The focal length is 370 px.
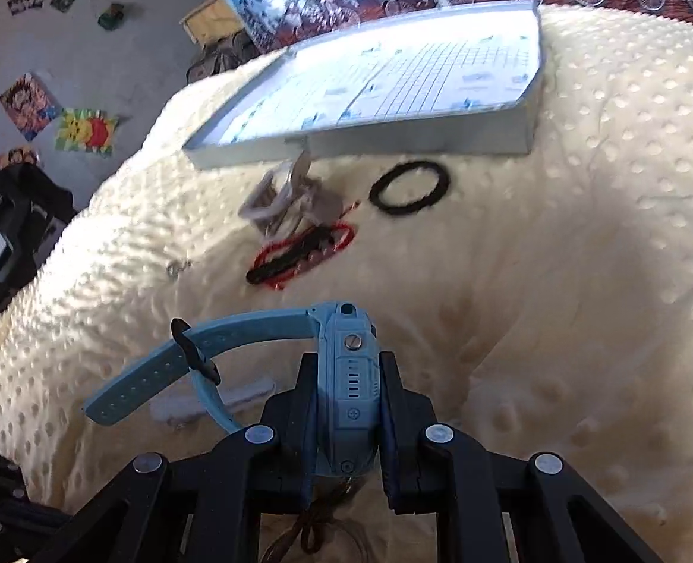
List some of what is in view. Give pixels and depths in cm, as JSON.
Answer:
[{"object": "bumpy cream blanket", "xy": [607, 257], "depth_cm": 12.8}, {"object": "blue watch", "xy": [349, 376], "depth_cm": 9.7}, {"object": "strap", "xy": [197, 358], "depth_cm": 12.8}]

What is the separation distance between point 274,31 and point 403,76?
43.59 inches

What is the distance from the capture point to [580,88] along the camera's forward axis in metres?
0.198

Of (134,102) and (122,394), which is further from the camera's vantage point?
(134,102)

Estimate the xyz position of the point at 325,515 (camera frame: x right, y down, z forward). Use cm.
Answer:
(-0.7, 8.1, 10.8)

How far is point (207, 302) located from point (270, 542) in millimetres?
143

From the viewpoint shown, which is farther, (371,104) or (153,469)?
(371,104)

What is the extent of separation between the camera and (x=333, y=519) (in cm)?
10.6

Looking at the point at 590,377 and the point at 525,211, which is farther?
the point at 525,211

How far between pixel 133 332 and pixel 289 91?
33.9cm

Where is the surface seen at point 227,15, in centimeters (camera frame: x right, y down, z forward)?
(-53.3, -119.1, 125.4)

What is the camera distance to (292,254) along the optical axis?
21.6 centimetres

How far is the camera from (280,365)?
0.161m

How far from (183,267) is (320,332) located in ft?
0.659

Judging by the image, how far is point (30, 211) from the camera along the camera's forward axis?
3.433 ft

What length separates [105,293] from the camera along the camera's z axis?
265 millimetres

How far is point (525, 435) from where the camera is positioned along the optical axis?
0.102 meters

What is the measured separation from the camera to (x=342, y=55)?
0.418 meters
